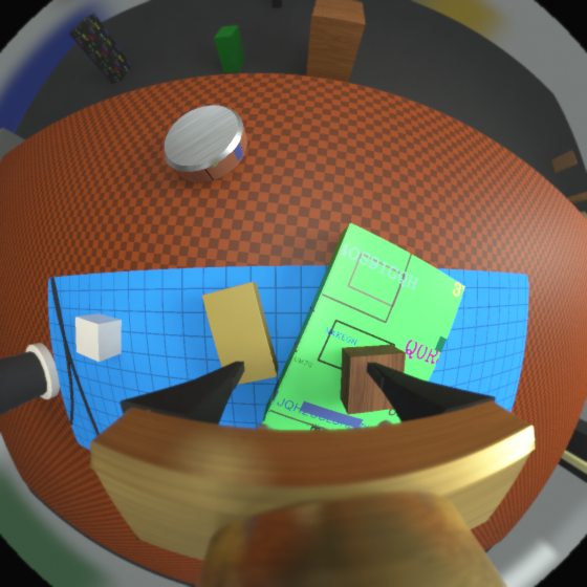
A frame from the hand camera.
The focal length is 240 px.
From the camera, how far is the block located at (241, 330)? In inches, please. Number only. 7.4
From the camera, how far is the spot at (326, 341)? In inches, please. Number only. 7.2
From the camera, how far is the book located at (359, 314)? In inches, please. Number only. 7.2
